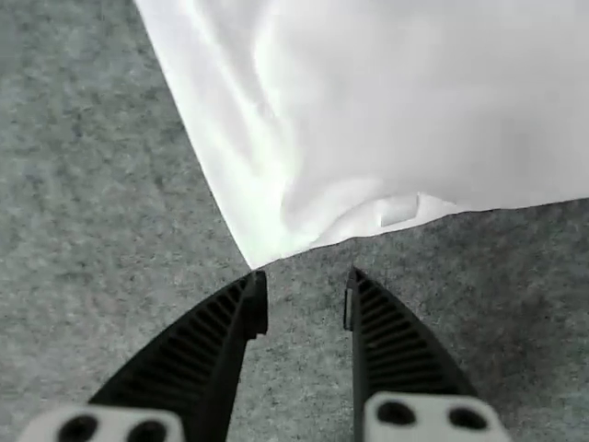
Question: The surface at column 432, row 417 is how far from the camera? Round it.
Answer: About 7 cm

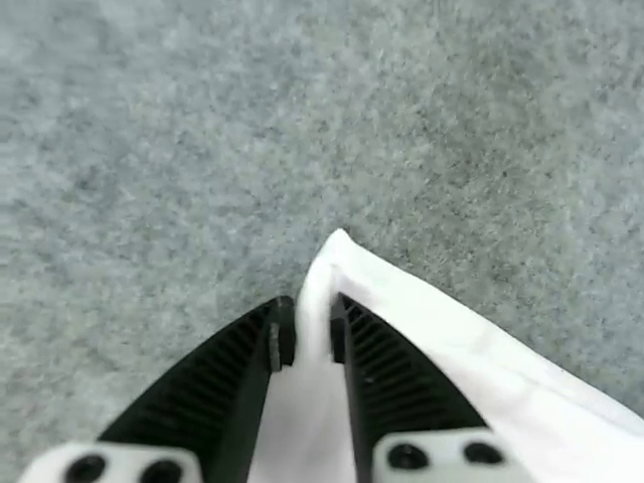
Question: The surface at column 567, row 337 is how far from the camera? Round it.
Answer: About 17 cm

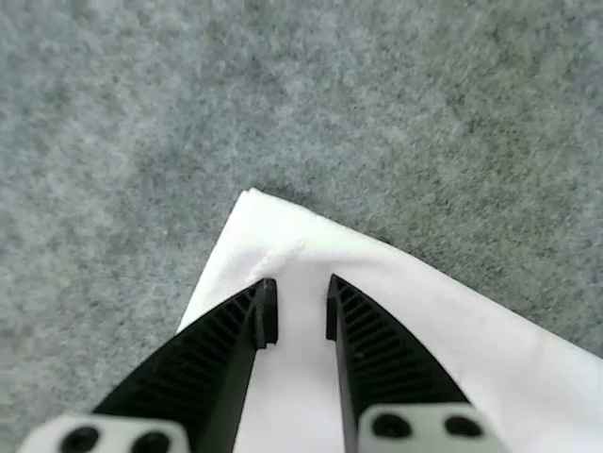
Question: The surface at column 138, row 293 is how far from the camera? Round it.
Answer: About 12 cm

